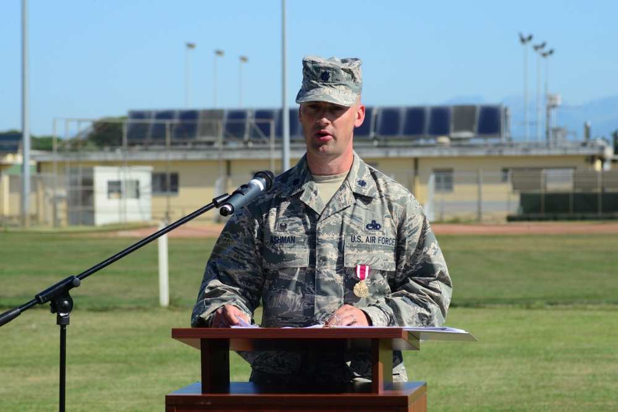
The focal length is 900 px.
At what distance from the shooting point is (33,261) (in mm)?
22953

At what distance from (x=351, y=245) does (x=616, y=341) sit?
8.15m

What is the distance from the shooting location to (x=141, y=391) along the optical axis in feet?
27.8

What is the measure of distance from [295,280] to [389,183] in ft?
1.93

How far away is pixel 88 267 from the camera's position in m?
21.2

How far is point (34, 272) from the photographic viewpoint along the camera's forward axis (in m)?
20.7

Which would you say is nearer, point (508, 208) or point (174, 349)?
point (174, 349)

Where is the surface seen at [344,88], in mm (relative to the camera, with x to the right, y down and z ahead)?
(146, -486, 3701)

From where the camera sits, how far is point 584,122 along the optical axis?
5547 centimetres

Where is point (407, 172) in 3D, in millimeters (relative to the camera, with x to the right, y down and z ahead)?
(4949, -1706, 45125)

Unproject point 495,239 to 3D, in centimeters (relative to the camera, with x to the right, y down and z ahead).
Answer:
(610, 109, 2942)

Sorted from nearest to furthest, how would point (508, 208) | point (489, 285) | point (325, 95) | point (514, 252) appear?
point (325, 95), point (489, 285), point (514, 252), point (508, 208)

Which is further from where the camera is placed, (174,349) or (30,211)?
(30,211)

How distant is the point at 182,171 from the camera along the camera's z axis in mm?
47719

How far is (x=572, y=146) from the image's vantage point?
154ft

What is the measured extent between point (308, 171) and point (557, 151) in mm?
43716

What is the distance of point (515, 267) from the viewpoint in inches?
850

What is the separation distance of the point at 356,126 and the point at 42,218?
43621 mm

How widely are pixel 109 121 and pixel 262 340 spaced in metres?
45.3

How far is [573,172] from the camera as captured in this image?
41.6 meters

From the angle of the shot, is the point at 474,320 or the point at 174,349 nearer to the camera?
the point at 174,349

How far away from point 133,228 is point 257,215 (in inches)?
1299

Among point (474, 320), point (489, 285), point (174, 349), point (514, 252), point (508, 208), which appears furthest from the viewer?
point (508, 208)
